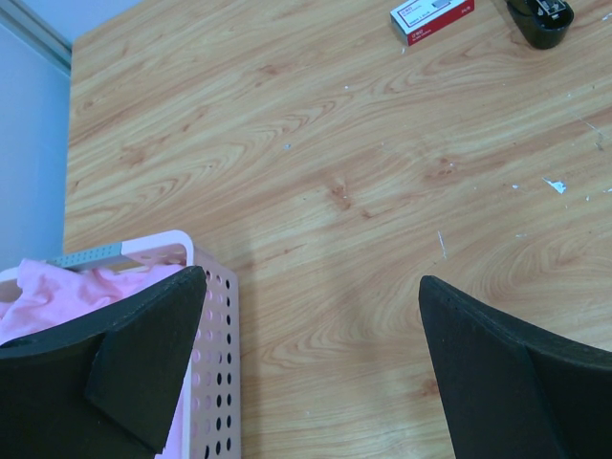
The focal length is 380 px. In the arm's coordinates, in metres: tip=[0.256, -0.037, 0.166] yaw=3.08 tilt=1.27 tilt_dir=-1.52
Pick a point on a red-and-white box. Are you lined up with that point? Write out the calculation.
Red-and-white box: pixel (417, 18)
Where the gripper would land if it went straight down: (379, 330)
Error right in the image ~ 0.054 m
Error up in the image ~ 0.284 m
Image right, in the arm's axes = (cos(yaw), sin(yaw)) = (cos(3.08), sin(3.08)) = (-0.998, 0.062)
Image up, in the arm's axes = (-sin(yaw), cos(yaw)) = (-0.062, -0.998)
Move = error right * image right + error up * image up = 0.054 * (-0.998, 0.062) + 0.284 * (-0.062, -0.998) = (-0.072, -0.280) m
Goal = tip + move = (0.256, -0.037) + (-0.072, -0.280) = (0.184, -0.317) m
Distance to move = sqrt((-0.072)**2 + (-0.280)**2) = 0.289 m
Lined up (within 0.02 m)? 0.289 >= 0.02, so no
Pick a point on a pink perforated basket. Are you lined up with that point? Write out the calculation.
Pink perforated basket: pixel (205, 430)
Where the gripper would land if it went straight down: (379, 330)
Error right in the image ~ -0.106 m
Error up in the image ~ -0.070 m
Image right, in the arm's axes = (cos(yaw), sin(yaw)) = (cos(3.08), sin(3.08)) = (-0.998, 0.062)
Image up, in the arm's axes = (-sin(yaw), cos(yaw)) = (-0.062, -0.998)
Move = error right * image right + error up * image up = -0.106 * (-0.998, 0.062) + (-0.070) * (-0.062, -0.998) = (0.110, 0.063) m
Goal = tip + move = (0.256, -0.037) + (0.110, 0.063) = (0.366, 0.026) m
Distance to move = sqrt(0.110**2 + 0.063**2) = 0.127 m
Lined up (within 0.02 m)? 0.127 >= 0.02, so no
